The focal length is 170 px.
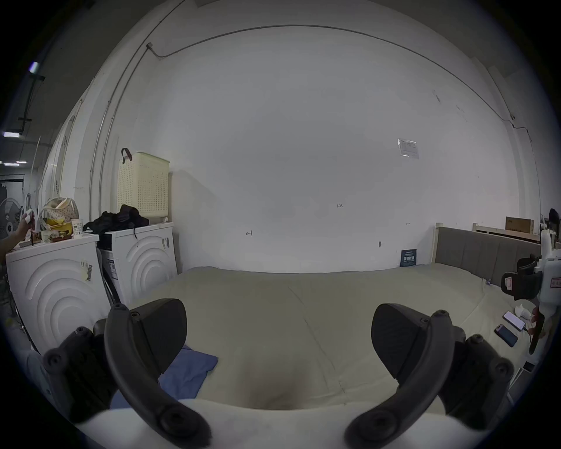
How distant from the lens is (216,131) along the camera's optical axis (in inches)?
45.64

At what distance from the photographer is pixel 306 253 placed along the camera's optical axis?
116.8 cm

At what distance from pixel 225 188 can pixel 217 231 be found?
32.8cm

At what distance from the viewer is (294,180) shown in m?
1.140

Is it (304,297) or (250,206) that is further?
(250,206)

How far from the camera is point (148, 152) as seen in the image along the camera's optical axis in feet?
4.016

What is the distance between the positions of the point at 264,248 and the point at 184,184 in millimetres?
853

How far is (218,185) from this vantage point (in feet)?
3.905

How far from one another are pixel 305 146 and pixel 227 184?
2.108 feet

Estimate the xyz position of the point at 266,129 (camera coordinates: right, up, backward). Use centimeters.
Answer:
(-11.3, 72.4, -112.8)

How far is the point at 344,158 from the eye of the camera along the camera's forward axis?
1096mm

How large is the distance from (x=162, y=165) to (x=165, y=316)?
4.575ft

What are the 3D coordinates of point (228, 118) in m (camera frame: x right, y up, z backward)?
(-0.430, 0.880, -1.145)

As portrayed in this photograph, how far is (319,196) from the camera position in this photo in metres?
1.134

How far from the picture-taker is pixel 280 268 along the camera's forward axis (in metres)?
1.190

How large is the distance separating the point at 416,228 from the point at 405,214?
166 mm

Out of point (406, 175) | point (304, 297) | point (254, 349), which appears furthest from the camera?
point (406, 175)

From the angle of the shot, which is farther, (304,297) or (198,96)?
(198,96)

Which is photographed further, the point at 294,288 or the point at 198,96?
the point at 198,96

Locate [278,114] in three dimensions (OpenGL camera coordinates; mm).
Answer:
(-20, 865, -1109)

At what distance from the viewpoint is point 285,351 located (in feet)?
1.340

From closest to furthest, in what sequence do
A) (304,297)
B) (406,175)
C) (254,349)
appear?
1. (254,349)
2. (304,297)
3. (406,175)

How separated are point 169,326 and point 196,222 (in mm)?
1324
